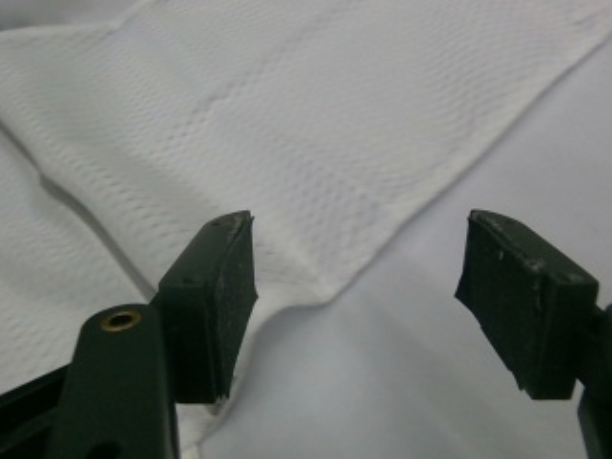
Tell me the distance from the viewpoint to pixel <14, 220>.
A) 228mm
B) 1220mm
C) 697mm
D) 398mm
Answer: A
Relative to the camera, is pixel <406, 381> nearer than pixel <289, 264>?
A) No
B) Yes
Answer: B
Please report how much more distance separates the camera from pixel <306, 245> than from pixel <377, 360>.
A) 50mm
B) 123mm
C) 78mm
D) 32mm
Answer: D
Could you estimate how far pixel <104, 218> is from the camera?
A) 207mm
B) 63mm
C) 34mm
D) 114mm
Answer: A
